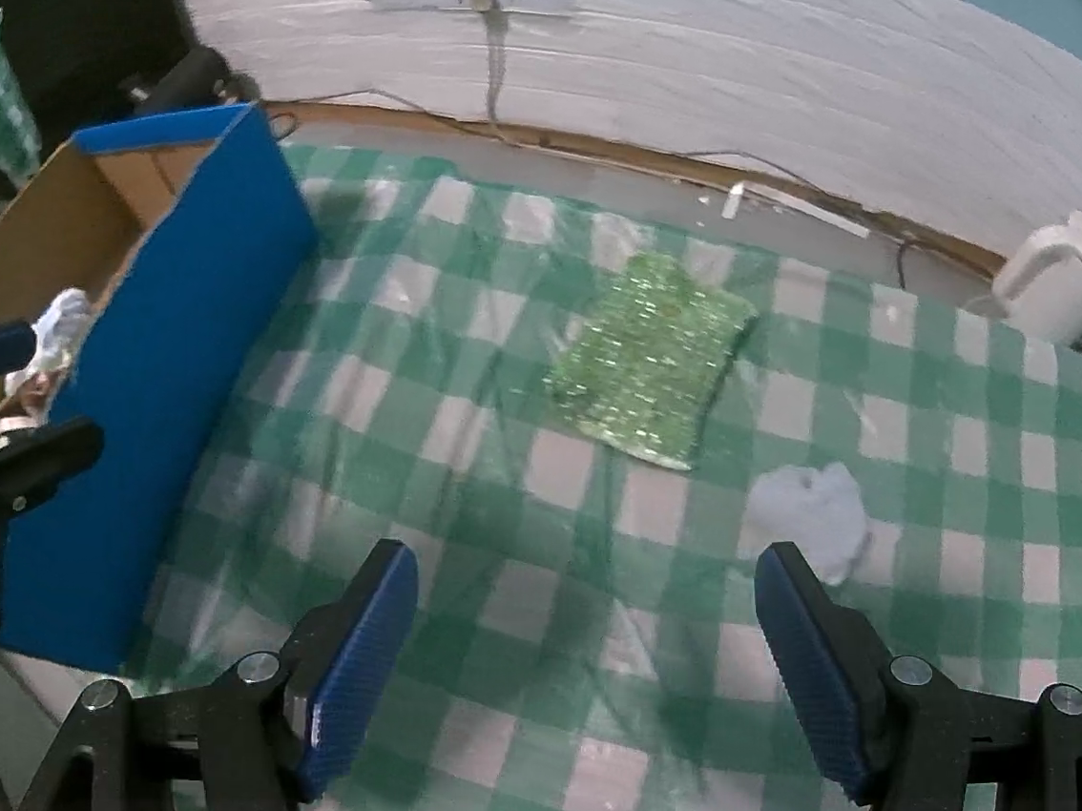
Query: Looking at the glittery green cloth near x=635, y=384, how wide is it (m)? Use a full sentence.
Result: Edge to edge, the glittery green cloth near x=635, y=384 spans 0.07 meters.
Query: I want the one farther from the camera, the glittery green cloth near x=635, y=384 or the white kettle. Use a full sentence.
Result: Of the glittery green cloth near x=635, y=384 and the white kettle, the camera is farther from the white kettle.
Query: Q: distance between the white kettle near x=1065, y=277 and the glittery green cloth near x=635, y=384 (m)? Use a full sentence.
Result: The estimated distance from the glittery green cloth near x=635, y=384 to the white kettle near x=1065, y=277 is 0.66 meters.
